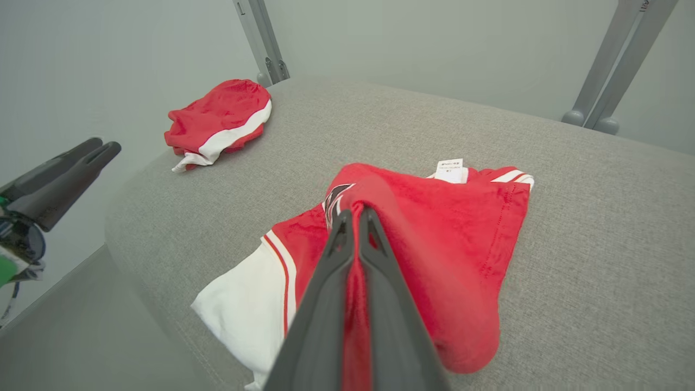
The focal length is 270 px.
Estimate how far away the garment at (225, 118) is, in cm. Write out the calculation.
Physical size: about 18.8 cm
Edges: (173, 147), (269, 94)
Size in the image = sqrt((269 - 173)^2 + (147 - 94)^2) = 110 px
Distance = focal length * physical size / size in the image = 270 * 18.8 / 110 = 46.1 cm
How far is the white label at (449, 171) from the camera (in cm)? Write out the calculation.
Physical size: about 2.7 cm
Edges: (436, 171), (463, 171)
Size in the image = 463 - 436 = 27 px
Distance = focal length * physical size / size in the image = 270 * 2.7 / 27 = 27.0 cm
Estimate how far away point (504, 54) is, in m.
0.586
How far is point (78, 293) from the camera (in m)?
0.700
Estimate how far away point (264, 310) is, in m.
0.236
